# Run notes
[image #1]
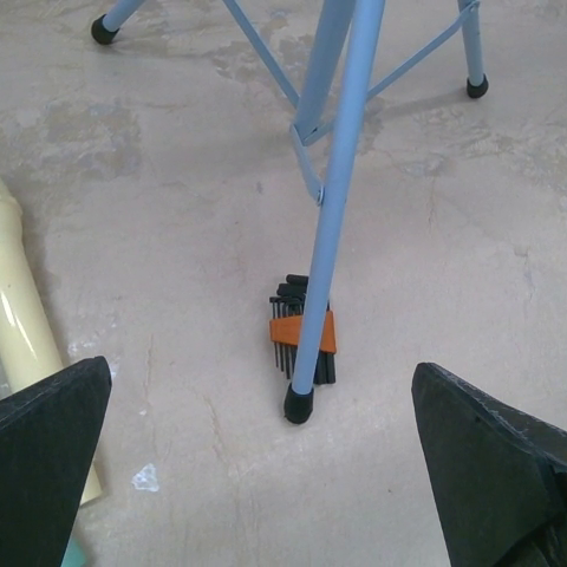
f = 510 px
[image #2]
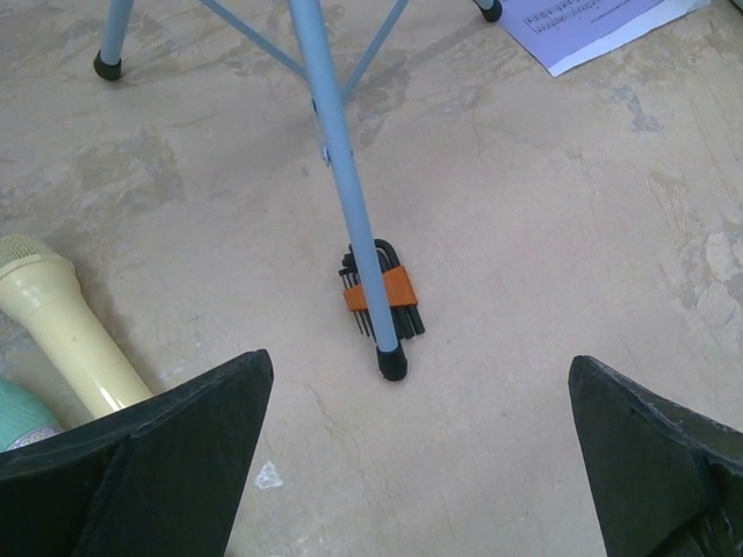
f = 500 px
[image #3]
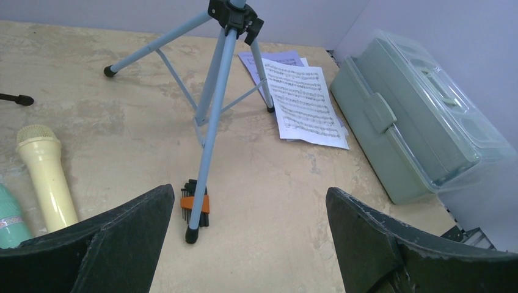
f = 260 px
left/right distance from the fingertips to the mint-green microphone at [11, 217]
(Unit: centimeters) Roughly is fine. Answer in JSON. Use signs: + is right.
{"right_cm": -29}
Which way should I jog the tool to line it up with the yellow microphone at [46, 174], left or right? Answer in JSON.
{"result": "left"}
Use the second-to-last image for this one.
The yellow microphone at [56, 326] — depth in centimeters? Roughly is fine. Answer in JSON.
{"result_cm": 31}
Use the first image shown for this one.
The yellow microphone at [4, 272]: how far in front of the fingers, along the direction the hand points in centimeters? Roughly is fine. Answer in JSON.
{"result_cm": 14}
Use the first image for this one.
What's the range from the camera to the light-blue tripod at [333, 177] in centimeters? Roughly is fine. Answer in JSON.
{"result_cm": 26}
